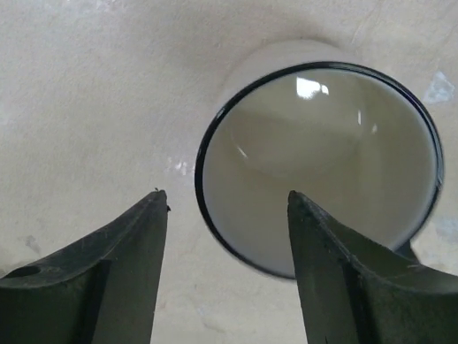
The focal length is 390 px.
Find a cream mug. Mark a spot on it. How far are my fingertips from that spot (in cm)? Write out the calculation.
Where the fingertips would meet: at (224, 220), depth ≈ 14.8 cm
Cream mug: at (323, 131), depth ≈ 22.0 cm
Forward = object depth - fingertip depth = 22.0 - 14.8 = 7.2 cm
Right of the fingertips ≈ 5.5 cm
Down from the fingertips ≈ -3.8 cm
Straight-line distance = sqrt(forward^2 + right^2 + down^2) = sqrt(7.2^2 + 5.5^2 + (-3.8)^2) = 9.8 cm
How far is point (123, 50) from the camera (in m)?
0.21
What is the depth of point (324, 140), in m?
0.22
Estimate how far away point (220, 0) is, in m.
0.20
